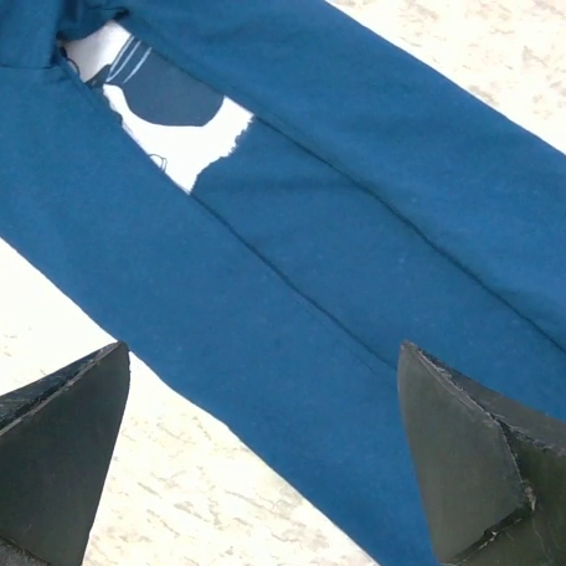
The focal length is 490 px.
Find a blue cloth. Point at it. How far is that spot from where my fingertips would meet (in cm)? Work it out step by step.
Where the fingertips would meet: at (260, 356), depth ≈ 14.9 cm
Blue cloth: at (382, 214), depth ≈ 28.3 cm
Ahead = object depth − fingertip depth = 28.3 − 14.9 = 13.4 cm
Right of the fingertips ≈ 6.6 cm
Down from the fingertips ≈ -6.6 cm
Straight-line distance = √(ahead² + right² + down²) = √(13.4² + 6.6² + (-6.6)²) = 16.3 cm
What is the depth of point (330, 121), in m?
0.283
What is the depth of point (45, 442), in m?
0.097
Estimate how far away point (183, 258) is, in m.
0.296
